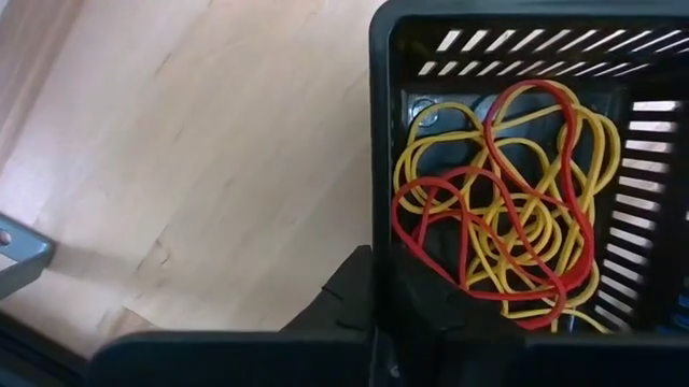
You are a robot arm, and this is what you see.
1. Please identify which of point (98, 70) and point (638, 25) is nearest the camera.
That's point (638, 25).
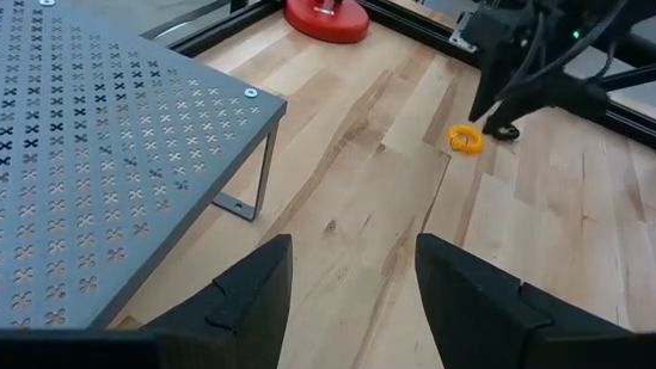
2. Please identify which of point (396, 180) and point (411, 291) is nearest the camera.
That's point (411, 291).
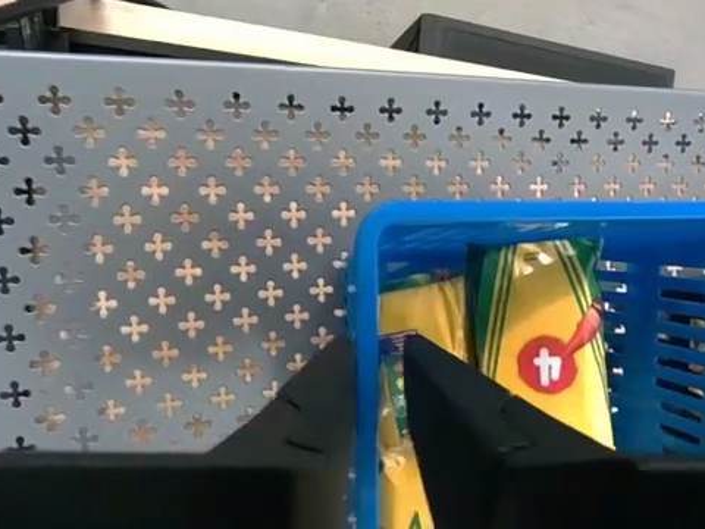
3. Please identify which of point (447, 376) and point (40, 218) is nearest the camera.
That's point (447, 376).
